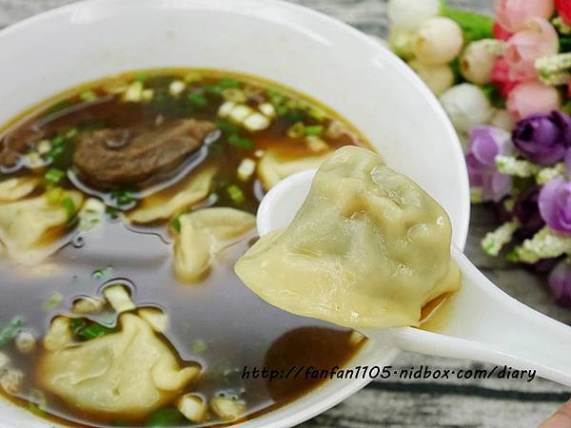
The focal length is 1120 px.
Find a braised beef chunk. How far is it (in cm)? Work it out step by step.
Position in the image: (137, 150)
Edges: (75, 165), (213, 129)
Size in the image = sqrt((213 - 75)^2 + (165 - 129)^2) = 143 px
Real size ≈ 4.8 cm
Distance from the camera = focal length * real size / size in the image = 1120 * 4.8 / 143 = 37.6 cm
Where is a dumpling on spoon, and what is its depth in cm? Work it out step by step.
Position in the image: (357, 247)
Edges: (239, 276), (450, 226)
Size in the image = sqrt((450 - 239)^2 + (276 - 226)^2) = 217 px
Real size ≈ 5.8 cm
Distance from the camera = focal length * real size / size in the image = 1120 * 5.8 / 217 = 29.9 cm
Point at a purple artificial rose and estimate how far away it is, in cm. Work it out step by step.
Position in the image: (486, 161)
Edges: (485, 126), (491, 200)
Size in the image = sqrt((491 - 485)^2 + (200 - 126)^2) = 74 px
Real size ≈ 2.6 cm
Distance from the camera = focal length * real size / size in the image = 1120 * 2.6 / 74 = 39.4 cm
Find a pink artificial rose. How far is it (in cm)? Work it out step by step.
Position in the image: (530, 48)
Edges: (510, 77), (548, 23)
Size in the image = sqrt((548 - 510)^2 + (77 - 23)^2) = 66 px
Real size ≈ 2.2 cm
Distance from the camera = focal length * real size / size in the image = 1120 * 2.2 / 66 = 37.3 cm
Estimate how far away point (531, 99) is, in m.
0.381
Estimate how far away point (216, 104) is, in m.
0.401
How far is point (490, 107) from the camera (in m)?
0.403
